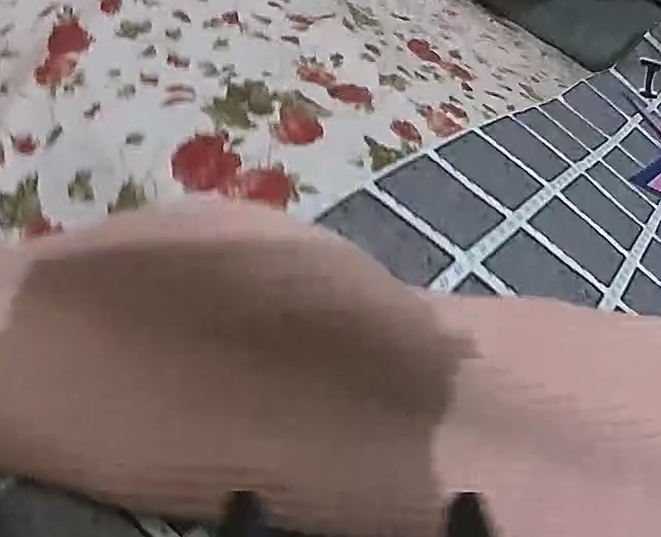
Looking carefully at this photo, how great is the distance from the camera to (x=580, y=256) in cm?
21.3

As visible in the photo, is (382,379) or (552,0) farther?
(552,0)

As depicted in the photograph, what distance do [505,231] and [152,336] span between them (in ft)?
0.398

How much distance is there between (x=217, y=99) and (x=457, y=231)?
9.2cm

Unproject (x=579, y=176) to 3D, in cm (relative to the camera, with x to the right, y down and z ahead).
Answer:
(10.8, -4.2, 26.3)

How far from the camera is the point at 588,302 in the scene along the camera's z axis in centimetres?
19.3

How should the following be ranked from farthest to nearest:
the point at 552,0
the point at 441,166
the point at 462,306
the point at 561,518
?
the point at 552,0 > the point at 441,166 > the point at 462,306 > the point at 561,518

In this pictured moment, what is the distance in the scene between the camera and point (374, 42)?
0.288 metres

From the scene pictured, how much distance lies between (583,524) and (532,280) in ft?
0.262

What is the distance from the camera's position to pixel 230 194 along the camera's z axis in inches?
7.22

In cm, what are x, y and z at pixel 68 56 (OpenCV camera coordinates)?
(-9.6, -8.0, 21.1)

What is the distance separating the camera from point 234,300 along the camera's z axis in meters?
0.144

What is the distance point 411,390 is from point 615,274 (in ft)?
0.368

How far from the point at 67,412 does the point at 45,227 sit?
0.225 ft

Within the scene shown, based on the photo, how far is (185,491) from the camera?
13.1cm

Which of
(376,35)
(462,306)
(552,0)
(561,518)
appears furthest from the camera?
(552,0)

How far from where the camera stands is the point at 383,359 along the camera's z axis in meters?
0.144

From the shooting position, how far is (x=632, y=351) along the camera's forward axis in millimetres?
169

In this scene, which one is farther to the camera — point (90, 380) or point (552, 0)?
point (552, 0)

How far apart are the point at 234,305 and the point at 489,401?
64 millimetres

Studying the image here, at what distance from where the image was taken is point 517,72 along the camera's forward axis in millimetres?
363

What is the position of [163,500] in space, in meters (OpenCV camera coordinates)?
(-0.037, 0.050, 0.130)

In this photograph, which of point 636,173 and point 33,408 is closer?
point 33,408
